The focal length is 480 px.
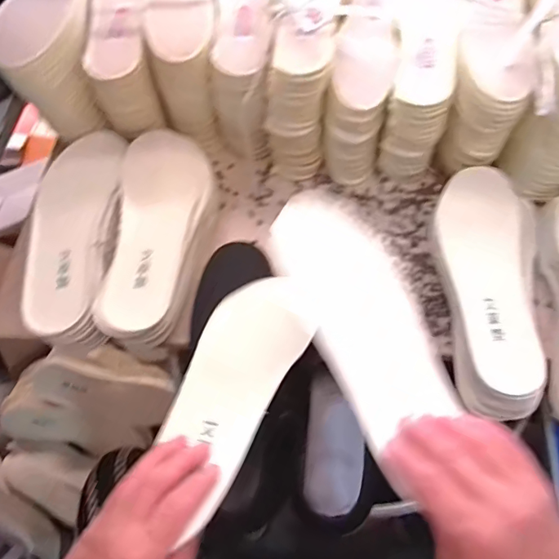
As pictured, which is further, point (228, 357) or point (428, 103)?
point (428, 103)

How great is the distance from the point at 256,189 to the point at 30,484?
72.4 cm

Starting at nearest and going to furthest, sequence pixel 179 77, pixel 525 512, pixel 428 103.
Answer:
pixel 525 512 → pixel 428 103 → pixel 179 77

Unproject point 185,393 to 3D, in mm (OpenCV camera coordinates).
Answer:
(-74, 91, 384)

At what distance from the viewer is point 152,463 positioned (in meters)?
0.33

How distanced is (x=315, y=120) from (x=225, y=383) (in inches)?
12.46

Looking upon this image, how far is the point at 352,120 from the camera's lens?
0.52 meters

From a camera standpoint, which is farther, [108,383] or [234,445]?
[108,383]

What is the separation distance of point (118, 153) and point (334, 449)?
39.7 centimetres

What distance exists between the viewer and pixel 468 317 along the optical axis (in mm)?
444

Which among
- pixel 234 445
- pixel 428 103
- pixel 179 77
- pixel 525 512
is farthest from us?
pixel 179 77

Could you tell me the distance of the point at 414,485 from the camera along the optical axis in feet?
0.87

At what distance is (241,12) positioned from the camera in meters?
0.55

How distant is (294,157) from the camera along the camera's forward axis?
1.932 ft

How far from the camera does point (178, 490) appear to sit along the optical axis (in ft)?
1.04

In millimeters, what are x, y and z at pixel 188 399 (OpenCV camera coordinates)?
(-71, 95, 380)

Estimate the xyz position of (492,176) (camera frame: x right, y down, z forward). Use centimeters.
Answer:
(23.7, -11.5, 51.9)

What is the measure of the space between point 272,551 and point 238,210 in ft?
2.19

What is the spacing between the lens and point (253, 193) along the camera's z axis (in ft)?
1.95

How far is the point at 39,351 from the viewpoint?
3.484 ft

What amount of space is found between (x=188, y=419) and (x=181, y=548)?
9.0 centimetres

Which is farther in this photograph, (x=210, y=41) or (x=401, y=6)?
(x=401, y=6)

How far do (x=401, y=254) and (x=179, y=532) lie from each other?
1.213ft
